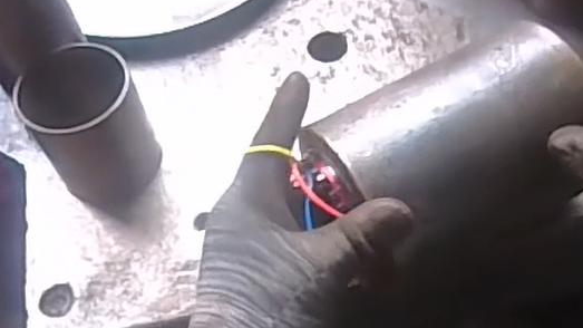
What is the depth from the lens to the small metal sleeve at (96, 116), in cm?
48.8
